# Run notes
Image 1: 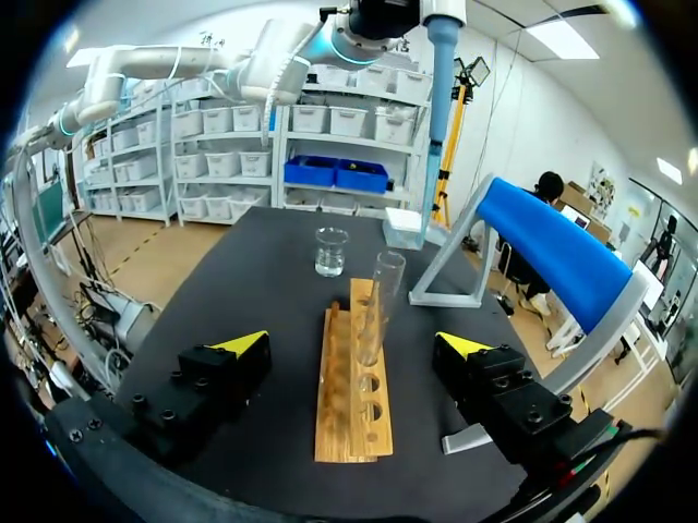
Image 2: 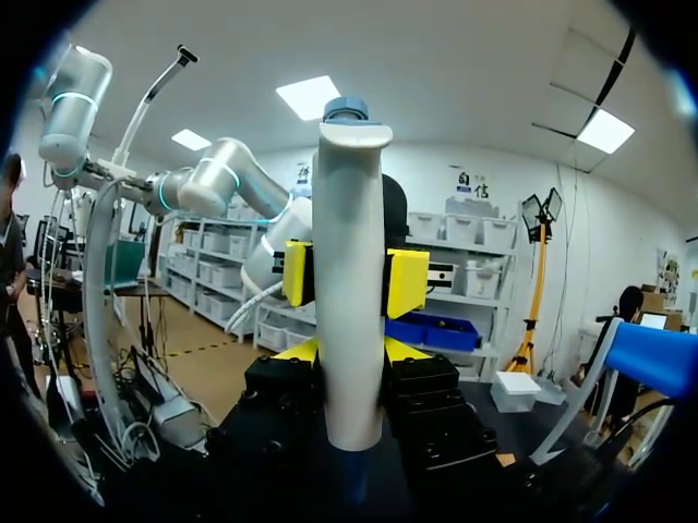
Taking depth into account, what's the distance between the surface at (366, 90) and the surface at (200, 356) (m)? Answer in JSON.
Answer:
{"value_m": 2.919}
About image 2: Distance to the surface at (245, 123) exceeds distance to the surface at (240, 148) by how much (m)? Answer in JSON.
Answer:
{"value_m": 1.985}
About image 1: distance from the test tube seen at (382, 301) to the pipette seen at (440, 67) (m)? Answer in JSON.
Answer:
{"value_m": 0.163}
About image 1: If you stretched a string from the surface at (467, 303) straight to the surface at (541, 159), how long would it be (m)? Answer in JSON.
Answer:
{"value_m": 3.086}
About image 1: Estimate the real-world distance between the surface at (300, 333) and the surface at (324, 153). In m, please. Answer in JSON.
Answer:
{"value_m": 2.203}
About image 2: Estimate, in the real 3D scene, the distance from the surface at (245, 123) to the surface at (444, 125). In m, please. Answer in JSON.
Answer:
{"value_m": 2.446}
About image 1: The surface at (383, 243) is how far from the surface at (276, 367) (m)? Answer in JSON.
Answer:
{"value_m": 0.437}
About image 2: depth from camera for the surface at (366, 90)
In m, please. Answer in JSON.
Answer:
{"value_m": 1.753}
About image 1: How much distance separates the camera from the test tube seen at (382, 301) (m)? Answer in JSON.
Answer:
{"value_m": 0.173}
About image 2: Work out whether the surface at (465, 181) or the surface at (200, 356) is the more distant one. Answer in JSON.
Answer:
{"value": "surface at (465, 181)"}
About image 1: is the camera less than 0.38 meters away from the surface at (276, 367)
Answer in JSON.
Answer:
{"value": true}
